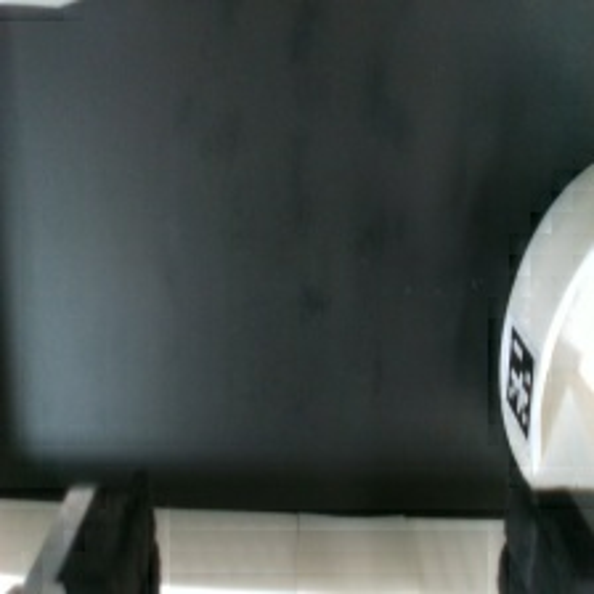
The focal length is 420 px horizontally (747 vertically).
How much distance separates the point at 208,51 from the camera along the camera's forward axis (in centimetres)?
16.6

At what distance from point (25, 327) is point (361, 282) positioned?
0.494ft

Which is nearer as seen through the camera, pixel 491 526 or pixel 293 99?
pixel 293 99

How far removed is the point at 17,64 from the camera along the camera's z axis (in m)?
0.168

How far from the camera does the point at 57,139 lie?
0.567 feet

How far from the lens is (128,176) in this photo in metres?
0.175

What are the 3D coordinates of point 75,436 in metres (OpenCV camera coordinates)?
(-0.106, 0.038, 0.198)

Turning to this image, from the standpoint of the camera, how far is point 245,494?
20.2 cm

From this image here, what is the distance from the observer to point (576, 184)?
17.0 cm

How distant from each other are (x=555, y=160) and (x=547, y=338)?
0.146 feet

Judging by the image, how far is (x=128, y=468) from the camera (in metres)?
0.200

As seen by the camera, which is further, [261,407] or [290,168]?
[261,407]

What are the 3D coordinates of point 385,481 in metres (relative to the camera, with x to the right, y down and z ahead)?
(0.040, 0.051, 0.199)

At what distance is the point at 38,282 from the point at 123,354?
4.0 centimetres

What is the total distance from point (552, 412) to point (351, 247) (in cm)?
9.1

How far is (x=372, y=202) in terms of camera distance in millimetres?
175

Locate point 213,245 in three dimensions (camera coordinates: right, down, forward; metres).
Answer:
(-0.038, -0.011, 0.180)

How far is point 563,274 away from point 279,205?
0.109 m

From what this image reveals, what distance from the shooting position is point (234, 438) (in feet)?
0.645

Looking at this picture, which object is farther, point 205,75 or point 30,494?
point 30,494

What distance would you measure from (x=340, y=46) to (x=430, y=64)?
0.117 ft
